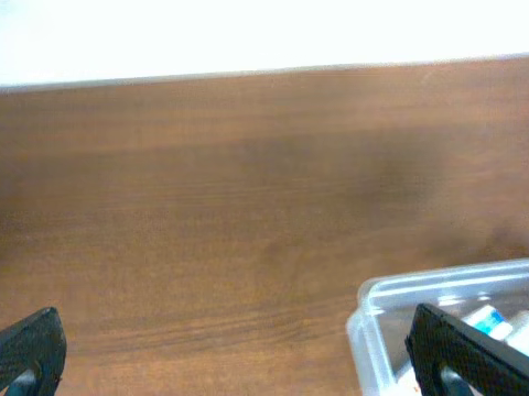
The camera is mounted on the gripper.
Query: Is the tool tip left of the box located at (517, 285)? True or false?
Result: true
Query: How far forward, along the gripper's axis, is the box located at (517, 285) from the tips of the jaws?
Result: Estimated 8.6 in.
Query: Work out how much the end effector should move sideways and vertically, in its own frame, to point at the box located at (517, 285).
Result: Go 11.2 in to the right and 6.6 in down.
